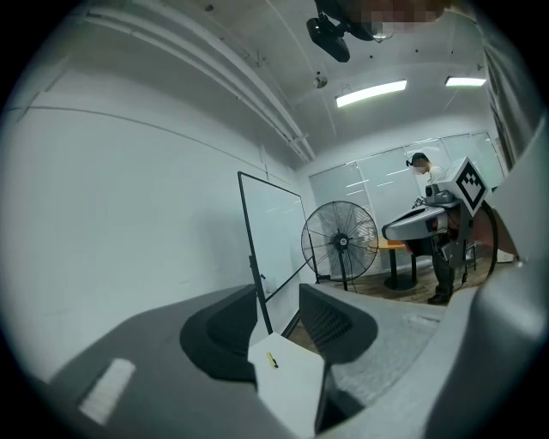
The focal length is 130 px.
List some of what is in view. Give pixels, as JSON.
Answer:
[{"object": "utility knife", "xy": [272, 360]}]

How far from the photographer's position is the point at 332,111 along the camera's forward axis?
2.141 m

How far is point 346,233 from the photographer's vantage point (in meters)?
1.122

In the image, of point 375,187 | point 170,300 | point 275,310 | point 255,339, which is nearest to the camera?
point 170,300

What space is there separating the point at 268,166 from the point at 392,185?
2245 mm

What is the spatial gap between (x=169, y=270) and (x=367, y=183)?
2.940 meters

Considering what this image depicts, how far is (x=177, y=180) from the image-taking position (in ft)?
2.403

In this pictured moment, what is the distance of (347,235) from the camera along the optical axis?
1118 millimetres

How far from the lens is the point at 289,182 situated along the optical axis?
2.377 m

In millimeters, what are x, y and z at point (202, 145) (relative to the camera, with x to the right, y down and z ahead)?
(-633, -661, 949)

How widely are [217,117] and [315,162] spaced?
207.5cm

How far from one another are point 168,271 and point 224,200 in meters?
0.677

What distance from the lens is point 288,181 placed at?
234.7cm

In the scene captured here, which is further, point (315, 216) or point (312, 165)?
point (312, 165)

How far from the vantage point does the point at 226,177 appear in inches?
43.90

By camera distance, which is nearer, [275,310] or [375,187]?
[275,310]

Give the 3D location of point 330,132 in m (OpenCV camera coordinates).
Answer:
(1.196, -1.918, 2.355)

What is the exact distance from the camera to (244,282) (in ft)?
3.309
